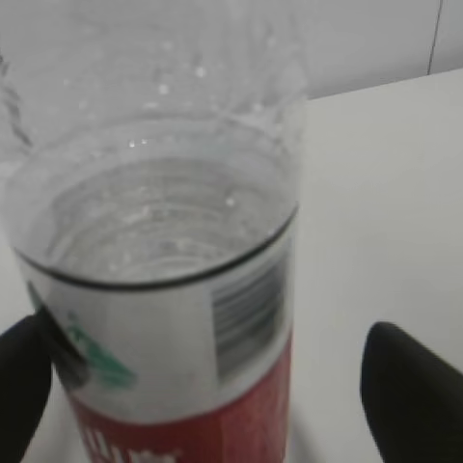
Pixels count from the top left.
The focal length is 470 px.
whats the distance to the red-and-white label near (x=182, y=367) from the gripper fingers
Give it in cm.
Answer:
About 3.5cm from the red-and-white label near (x=182, y=367).
